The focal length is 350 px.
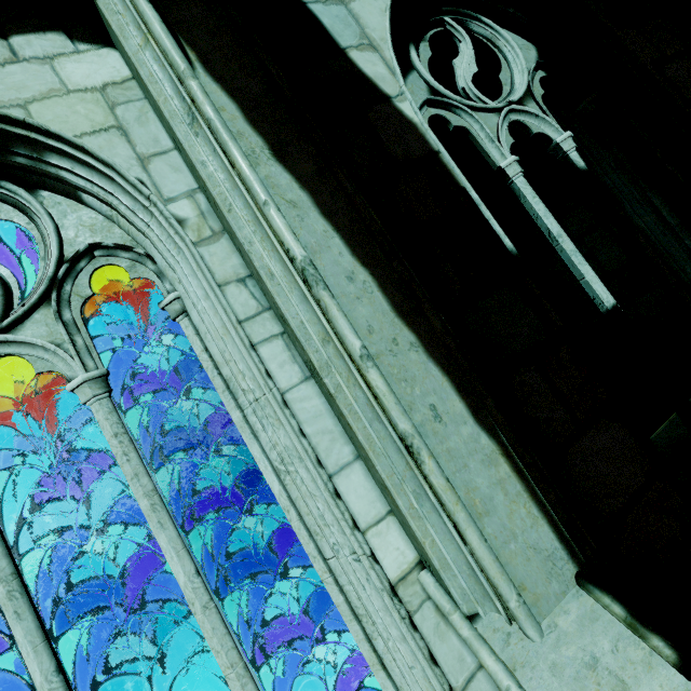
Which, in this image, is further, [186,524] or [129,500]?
[186,524]

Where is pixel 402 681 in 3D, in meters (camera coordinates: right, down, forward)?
(0.36, 2.14, 2.20)

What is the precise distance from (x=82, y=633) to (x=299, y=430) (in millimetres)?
2289

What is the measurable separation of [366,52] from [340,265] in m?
2.01

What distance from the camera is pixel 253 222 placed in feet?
7.06

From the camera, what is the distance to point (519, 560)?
1.80 meters

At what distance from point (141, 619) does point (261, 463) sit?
355cm

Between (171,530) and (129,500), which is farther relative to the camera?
(129,500)

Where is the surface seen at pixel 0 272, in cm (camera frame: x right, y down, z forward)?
(-244, -52, 245)

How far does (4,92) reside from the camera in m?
2.36

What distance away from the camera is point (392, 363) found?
1947 millimetres

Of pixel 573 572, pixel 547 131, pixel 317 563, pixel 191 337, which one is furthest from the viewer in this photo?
pixel 547 131

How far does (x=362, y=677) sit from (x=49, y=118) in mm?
12349

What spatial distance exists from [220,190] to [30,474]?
2.83 m

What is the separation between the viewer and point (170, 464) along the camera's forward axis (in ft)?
20.9

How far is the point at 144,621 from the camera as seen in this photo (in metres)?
4.19

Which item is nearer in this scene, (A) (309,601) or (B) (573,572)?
(B) (573,572)

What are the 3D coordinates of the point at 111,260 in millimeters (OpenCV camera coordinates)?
(-1769, -642, 2615)

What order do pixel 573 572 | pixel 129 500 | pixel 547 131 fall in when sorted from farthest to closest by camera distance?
pixel 129 500 > pixel 547 131 > pixel 573 572

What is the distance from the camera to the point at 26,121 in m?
2.28

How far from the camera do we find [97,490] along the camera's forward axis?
4758 mm

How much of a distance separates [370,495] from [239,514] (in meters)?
8.59

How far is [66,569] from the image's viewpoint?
268 centimetres
